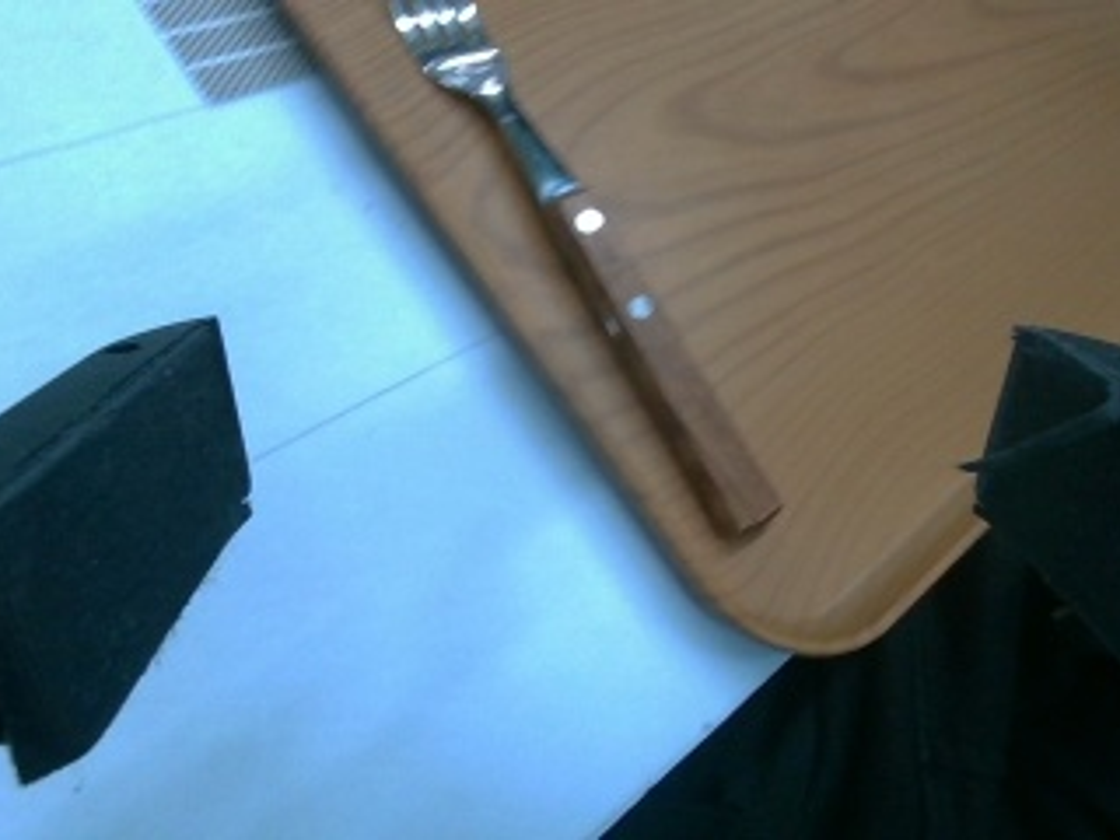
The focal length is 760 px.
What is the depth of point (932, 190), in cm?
26.0
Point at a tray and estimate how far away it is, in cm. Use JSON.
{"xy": [901, 176], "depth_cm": 25.8}
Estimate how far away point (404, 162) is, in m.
0.198
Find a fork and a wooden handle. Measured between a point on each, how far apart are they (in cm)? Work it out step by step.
Fork: at (449, 50), depth ≈ 22.2 cm
Wooden handle: at (726, 481), depth ≈ 19.3 cm
Offset in the image plane ≈ 14.4 cm
Depth offset = 22.2 - 19.3 = 2.9 cm
Total distance = √(offset in the image plane² + depth offset²) = √(14.4² + 2.9²) = 14.7 cm
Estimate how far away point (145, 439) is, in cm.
7.2
